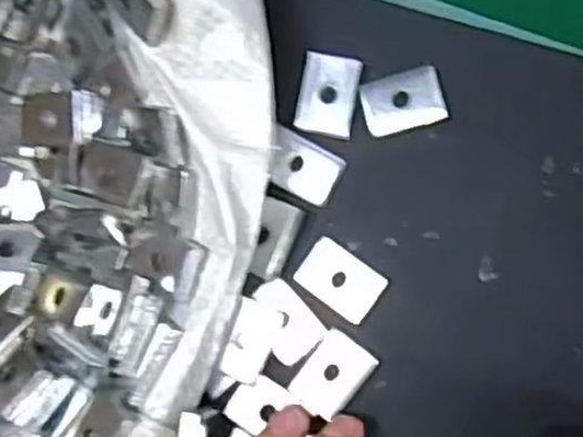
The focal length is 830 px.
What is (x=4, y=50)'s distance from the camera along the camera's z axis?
1.110ft

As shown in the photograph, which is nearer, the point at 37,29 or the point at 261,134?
the point at 261,134

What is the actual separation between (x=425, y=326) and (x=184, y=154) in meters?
0.101

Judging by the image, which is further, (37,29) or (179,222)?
(37,29)

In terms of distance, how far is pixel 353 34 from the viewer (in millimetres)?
303

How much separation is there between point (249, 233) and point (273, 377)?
2.06 inches

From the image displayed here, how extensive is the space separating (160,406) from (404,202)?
0.353 feet

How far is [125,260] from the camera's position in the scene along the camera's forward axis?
29.8cm

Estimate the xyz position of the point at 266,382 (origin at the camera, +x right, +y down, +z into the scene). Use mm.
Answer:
(-8, 58, 296)

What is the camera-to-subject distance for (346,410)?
290 millimetres

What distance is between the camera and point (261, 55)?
28.3 cm

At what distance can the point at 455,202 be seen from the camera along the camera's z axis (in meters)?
0.291

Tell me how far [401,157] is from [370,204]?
0.80 inches

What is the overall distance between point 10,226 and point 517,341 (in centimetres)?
18.8

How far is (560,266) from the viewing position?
280mm

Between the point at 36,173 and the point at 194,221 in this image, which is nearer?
the point at 194,221

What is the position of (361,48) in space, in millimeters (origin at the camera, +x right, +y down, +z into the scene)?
(26, -61, 302)

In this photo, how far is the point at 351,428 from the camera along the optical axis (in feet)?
0.918

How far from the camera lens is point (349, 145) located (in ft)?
0.987

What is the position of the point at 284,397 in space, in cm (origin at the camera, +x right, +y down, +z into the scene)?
(-0.2, 6.3, 29.5)
